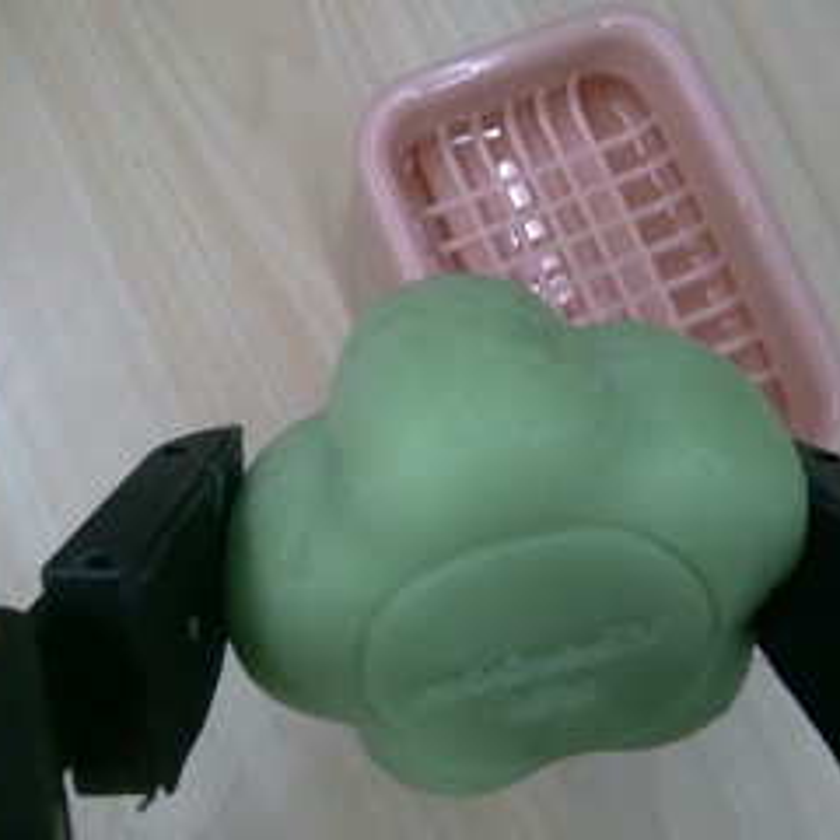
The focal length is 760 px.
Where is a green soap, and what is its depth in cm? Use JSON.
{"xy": [516, 554], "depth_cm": 6.8}
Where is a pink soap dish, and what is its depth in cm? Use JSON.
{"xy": [624, 194], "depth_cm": 18.8}
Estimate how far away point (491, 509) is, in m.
0.07
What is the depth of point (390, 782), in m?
0.19
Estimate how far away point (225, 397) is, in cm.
19.5
